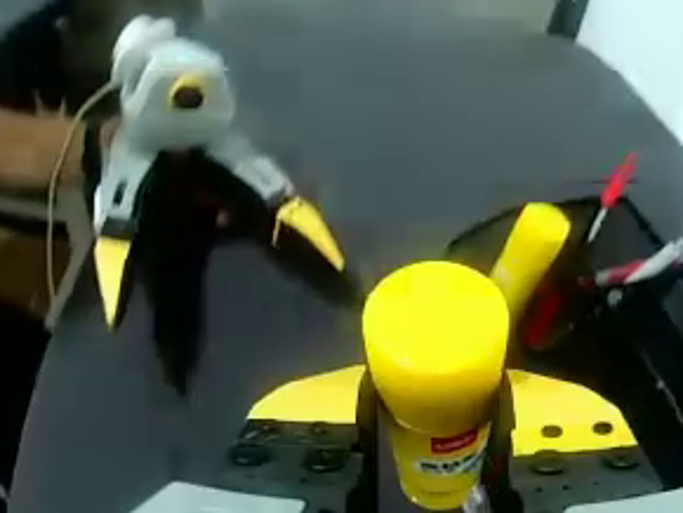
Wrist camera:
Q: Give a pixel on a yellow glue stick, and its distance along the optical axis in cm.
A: (x=436, y=335), 9.8 centimetres
